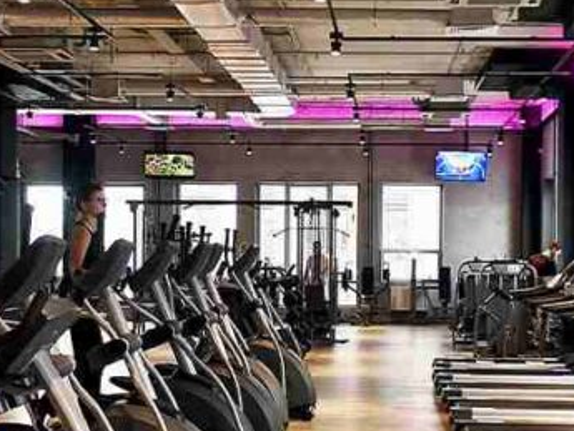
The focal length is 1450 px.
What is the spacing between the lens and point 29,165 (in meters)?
22.6

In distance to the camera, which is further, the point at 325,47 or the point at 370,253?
the point at 370,253

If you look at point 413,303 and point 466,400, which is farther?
point 413,303

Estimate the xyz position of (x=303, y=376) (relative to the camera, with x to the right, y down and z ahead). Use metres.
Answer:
(0.11, 1.02, 9.14)

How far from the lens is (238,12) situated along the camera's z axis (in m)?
11.3

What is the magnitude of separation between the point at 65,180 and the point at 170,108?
3.88 meters

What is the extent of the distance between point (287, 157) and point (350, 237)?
156cm

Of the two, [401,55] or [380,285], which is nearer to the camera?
[401,55]

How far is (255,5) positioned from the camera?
1192 centimetres

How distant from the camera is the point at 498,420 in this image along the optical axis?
734cm

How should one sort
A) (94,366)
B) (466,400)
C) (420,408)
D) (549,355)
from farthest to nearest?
1. (549,355)
2. (420,408)
3. (466,400)
4. (94,366)

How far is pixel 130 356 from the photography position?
4866 millimetres

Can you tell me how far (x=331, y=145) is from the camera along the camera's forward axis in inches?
868

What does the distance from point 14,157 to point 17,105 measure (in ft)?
1.93

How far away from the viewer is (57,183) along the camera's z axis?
73.5 feet

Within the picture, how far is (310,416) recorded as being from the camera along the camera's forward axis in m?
9.12

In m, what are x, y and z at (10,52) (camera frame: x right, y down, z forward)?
(-2.55, -1.51, 13.71)

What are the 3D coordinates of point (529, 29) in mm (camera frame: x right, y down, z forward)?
(2193, -1683, 13054)

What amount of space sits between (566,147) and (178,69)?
14.3 feet

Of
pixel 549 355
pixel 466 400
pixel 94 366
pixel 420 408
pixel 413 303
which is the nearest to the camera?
pixel 94 366

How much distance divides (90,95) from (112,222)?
587cm

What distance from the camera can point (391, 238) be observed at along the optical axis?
22.3 m

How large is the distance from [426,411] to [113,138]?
13434 mm
